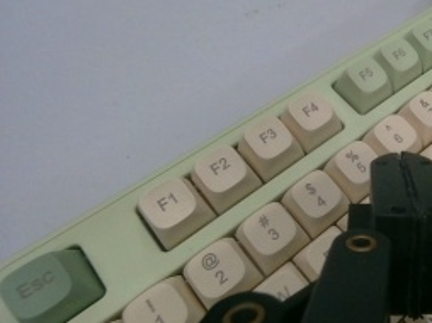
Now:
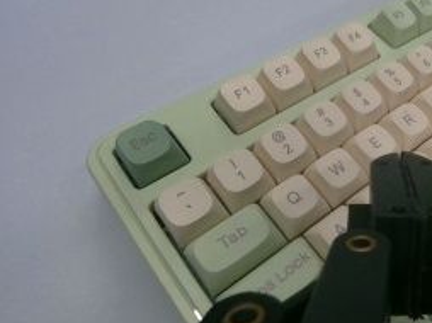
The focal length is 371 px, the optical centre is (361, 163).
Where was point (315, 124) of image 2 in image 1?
[256, 240]
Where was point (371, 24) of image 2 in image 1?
[336, 83]
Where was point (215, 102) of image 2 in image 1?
[138, 210]
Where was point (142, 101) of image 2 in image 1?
[75, 181]
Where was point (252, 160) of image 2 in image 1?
[175, 300]
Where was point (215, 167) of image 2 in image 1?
[127, 310]
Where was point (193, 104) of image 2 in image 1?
[113, 212]
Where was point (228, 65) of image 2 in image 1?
[177, 128]
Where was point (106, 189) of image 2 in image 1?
out of view
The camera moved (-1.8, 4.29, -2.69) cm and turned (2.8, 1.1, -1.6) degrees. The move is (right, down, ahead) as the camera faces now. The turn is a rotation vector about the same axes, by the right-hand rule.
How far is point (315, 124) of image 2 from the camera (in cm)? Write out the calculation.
Match in image 1: (256, 240)
Lens distortion: small
Without the rotation = (256, 240) rotated by (-2.8, -1.1, 1.6) degrees = (245, 256)
Parallax in y = 256 - 124 = 132 px
Pixels from centre = 256 - 163 = 93 px
Depth = (focal length * move down - pixels from centre * move ahead) / parallax = (371 * 4.29 - 93 * (-2.69)) / 132 = (1591.59 - (-250.17)) / 132 = 1841.76 / 132 = 14.0 cm
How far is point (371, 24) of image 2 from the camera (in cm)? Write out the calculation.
Match in image 1: (336, 83)
Lens distortion: small
Without the rotation = (336, 83) rotated by (-2.8, -1.1, 1.6) degrees = (331, 101)
Parallax in y = 101 - 24 = 77 px
Pixels from centre = 101 - 163 = -62 px
Depth = (focal length * move down - pixels from centre * move ahead) / parallax = (371 * 4.29 - (-62) * (-2.69)) / 77 = (1591.59 - 166.78) / 77 = 1424.81 / 77 = 18.5 cm
